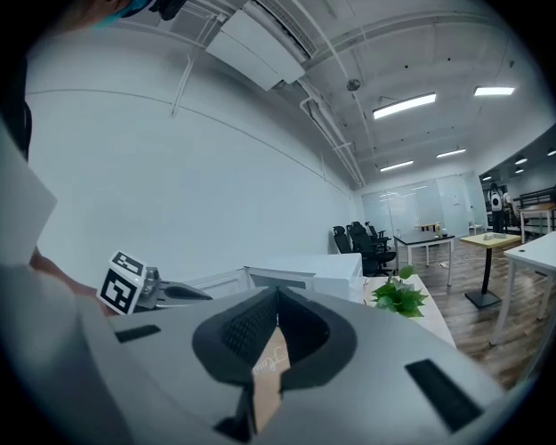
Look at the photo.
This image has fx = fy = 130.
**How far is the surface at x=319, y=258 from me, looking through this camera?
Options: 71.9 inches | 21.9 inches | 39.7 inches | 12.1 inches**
21.9 inches

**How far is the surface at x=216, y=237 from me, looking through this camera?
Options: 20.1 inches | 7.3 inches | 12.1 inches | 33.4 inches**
33.4 inches

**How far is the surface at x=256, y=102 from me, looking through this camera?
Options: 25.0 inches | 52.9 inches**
52.9 inches

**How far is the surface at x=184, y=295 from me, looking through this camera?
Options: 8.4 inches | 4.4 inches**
8.4 inches

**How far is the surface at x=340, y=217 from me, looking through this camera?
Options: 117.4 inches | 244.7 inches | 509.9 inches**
117.4 inches

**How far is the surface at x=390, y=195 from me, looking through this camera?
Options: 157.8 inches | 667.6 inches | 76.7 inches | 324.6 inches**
157.8 inches

